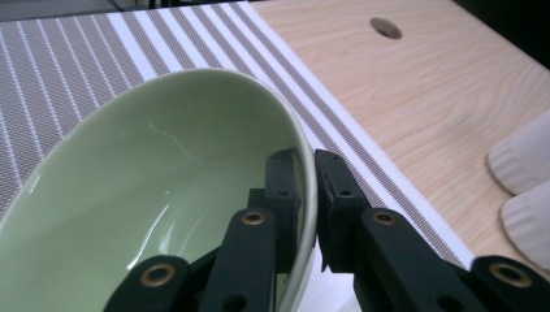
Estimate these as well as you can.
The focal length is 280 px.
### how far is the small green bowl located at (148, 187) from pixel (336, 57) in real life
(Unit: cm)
About 24.0 centimetres, straight-line.

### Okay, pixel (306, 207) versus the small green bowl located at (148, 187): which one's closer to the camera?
Pixel (306, 207) is the nearer one.

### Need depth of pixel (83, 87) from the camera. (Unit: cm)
I'd say 20.3 centimetres.

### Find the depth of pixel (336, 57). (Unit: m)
Looks like 0.310 metres.

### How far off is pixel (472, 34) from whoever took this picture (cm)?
About 45.6 centimetres.

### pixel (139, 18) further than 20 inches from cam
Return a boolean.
false

